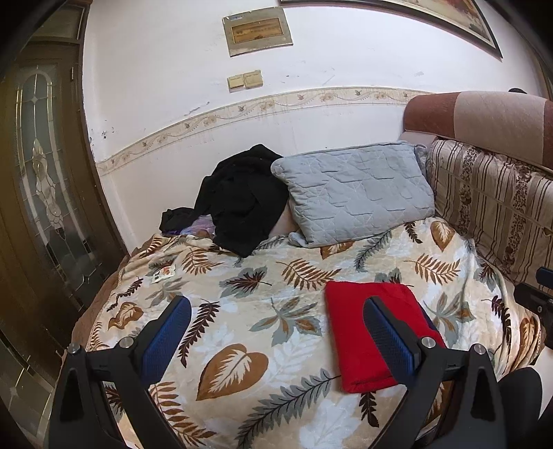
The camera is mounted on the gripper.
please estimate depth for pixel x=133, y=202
about 45.5 inches
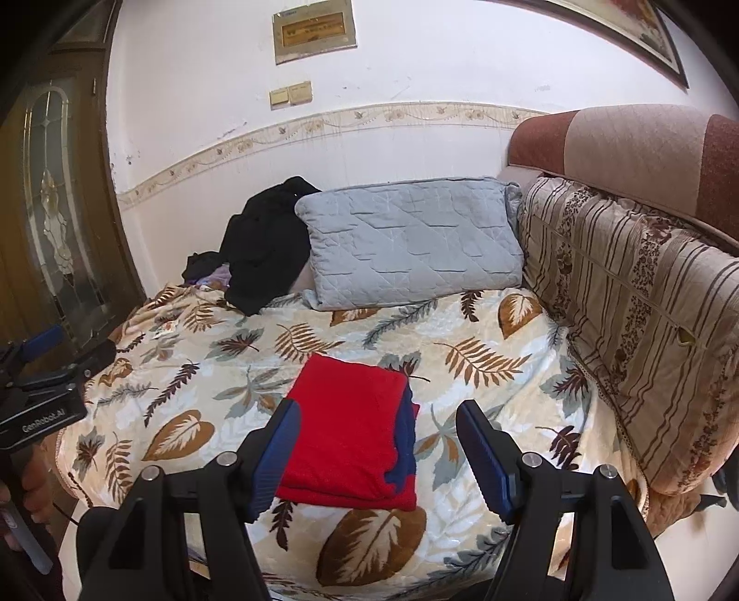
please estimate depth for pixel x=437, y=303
about 27.2 inches
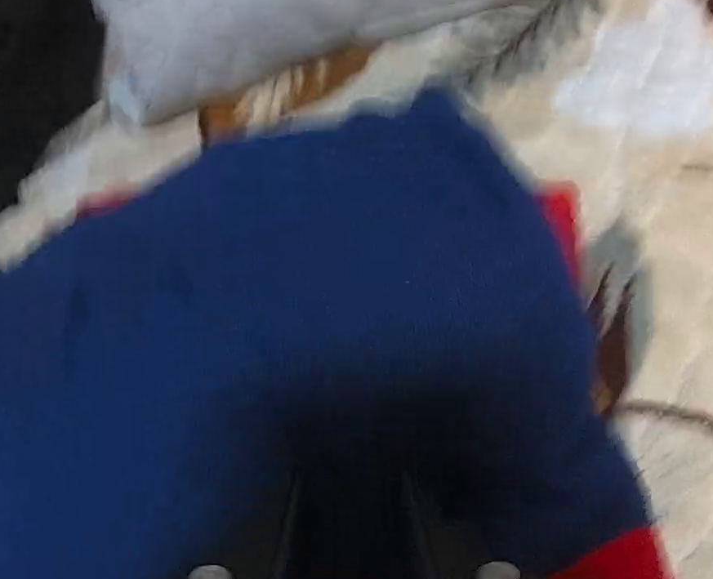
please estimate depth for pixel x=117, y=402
about 6.4 inches
